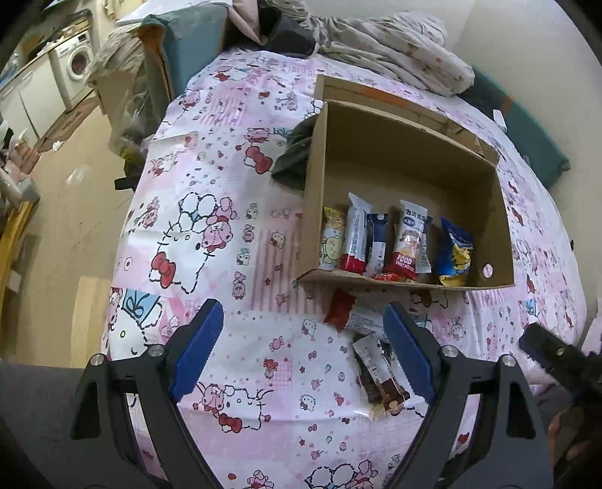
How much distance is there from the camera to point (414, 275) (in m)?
0.264

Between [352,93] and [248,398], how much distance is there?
1.553 feet

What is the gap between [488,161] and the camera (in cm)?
24.6

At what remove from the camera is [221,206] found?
28.8 cm

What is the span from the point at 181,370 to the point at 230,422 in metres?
0.167

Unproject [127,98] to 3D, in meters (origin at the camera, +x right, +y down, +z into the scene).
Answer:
(-0.495, -0.404, 0.419)

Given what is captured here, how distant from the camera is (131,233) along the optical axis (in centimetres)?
25.4

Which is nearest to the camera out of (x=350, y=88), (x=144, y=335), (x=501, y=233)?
(x=144, y=335)

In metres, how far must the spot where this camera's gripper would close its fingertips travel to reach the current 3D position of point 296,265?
0.137

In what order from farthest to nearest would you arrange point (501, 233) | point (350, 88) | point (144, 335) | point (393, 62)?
point (393, 62), point (350, 88), point (501, 233), point (144, 335)

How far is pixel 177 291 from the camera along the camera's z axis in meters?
0.223

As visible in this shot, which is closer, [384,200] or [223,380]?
[223,380]

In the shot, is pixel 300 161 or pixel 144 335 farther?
pixel 300 161

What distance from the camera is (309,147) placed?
31.2 cm

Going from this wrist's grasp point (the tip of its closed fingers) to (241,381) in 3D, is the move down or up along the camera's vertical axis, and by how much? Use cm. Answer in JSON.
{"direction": "down", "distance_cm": 10.4}

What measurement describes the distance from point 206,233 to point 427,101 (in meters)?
0.843

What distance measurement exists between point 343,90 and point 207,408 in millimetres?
497

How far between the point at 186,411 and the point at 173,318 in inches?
3.95

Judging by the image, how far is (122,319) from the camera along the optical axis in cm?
19.3

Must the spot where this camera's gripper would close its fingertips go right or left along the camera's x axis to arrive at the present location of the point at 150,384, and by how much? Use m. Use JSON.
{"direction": "left", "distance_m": 0.048}

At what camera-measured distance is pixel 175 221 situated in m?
0.266

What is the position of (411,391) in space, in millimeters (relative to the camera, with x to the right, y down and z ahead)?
(129, 178, 211)

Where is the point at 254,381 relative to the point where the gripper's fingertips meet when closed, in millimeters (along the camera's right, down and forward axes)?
(-47, 104, 66)

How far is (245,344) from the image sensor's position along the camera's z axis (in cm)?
21.3

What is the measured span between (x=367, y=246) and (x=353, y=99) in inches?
10.87

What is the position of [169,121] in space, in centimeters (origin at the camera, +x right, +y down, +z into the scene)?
(-26.7, -24.1, 36.5)

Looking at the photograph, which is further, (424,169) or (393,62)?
(393,62)
